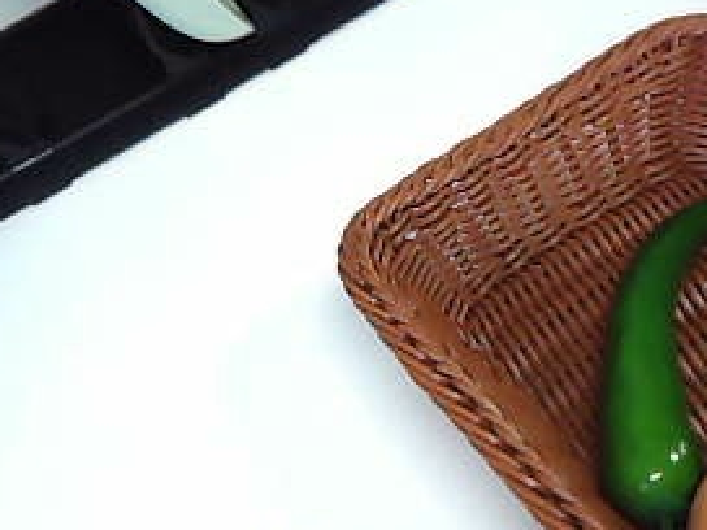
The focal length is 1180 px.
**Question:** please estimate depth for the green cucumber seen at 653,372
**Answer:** 42.8 cm

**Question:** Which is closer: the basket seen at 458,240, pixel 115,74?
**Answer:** the basket seen at 458,240

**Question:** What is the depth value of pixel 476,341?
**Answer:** 48.8 cm

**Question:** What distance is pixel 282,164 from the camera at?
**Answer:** 58.3 cm

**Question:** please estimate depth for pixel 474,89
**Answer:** 59.1 cm

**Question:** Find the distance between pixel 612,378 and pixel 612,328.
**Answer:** 2.3 cm

